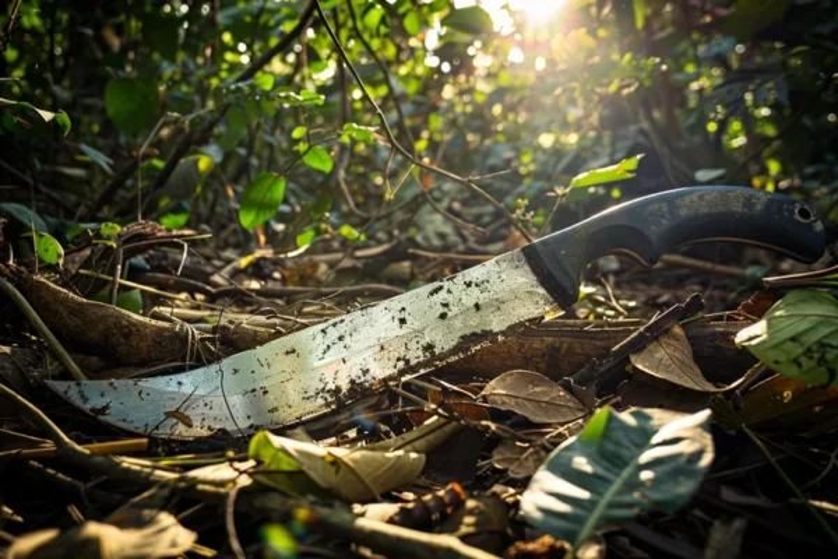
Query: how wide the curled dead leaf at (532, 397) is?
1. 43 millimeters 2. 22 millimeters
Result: 2
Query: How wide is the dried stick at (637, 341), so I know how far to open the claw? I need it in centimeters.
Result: 0.9 centimeters
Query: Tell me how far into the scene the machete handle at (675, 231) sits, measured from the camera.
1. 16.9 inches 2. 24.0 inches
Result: 1
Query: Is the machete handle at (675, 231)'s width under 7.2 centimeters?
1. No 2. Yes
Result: 2
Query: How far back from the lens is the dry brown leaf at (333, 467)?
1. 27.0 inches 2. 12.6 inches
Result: 2
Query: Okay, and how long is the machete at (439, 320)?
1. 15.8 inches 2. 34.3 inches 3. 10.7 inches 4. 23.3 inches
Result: 1
